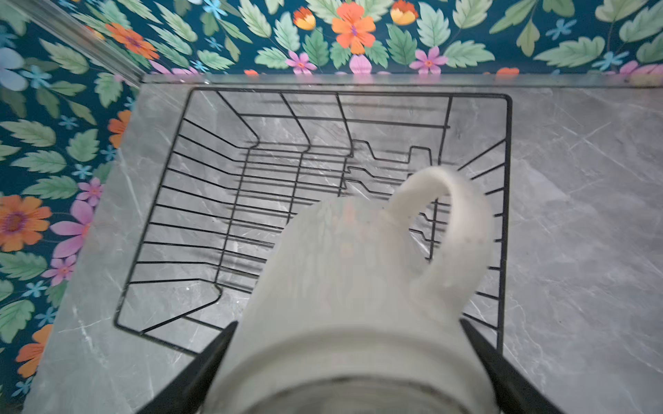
Query: So how far away from us is the surface at (x=411, y=214) in this picture?
Result: ~8.7 cm
Query: So how far away from us is the surface at (x=463, y=335) in this picture?
Result: ~6.9 cm
Query: So how far away from us is the surface at (x=410, y=160) in this picture?
Result: ~38.2 cm
